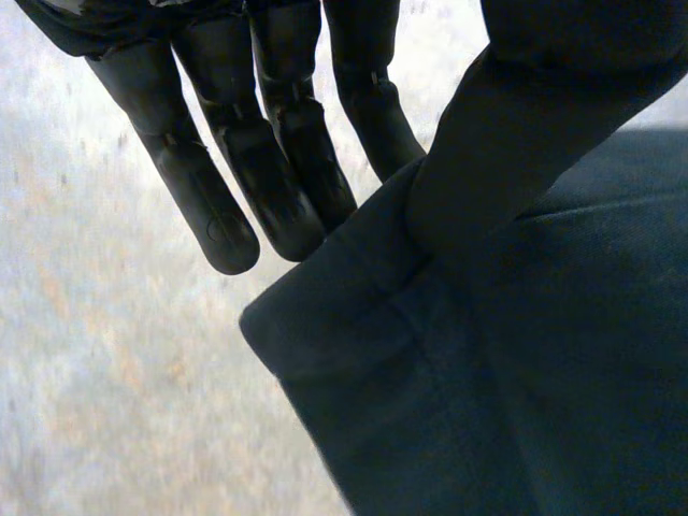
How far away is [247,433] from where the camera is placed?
599 mm

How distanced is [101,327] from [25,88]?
0.402 metres

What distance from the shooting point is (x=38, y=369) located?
0.563m

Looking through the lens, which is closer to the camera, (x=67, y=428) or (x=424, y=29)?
(x=67, y=428)

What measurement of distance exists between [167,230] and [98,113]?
8.96 inches

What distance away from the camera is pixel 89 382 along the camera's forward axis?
573 millimetres

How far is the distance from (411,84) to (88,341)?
2.348ft

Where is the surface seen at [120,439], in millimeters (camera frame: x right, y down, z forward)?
(-301, 239, 563)

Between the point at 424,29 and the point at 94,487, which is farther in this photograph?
the point at 424,29

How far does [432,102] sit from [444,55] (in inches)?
4.73

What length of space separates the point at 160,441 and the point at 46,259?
1.004ft

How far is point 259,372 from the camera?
626mm

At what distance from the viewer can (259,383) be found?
2.038ft

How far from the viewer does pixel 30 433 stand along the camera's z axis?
0.543 metres

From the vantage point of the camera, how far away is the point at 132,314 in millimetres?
607

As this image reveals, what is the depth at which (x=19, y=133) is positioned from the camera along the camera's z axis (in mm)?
637

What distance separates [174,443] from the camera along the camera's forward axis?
576 millimetres

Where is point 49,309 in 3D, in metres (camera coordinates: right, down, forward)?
(-0.413, 0.066, 0.585)

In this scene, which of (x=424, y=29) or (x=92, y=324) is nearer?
(x=92, y=324)

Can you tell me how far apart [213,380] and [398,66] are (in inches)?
26.47

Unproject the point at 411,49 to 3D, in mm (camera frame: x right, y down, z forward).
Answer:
(134, -429, 849)
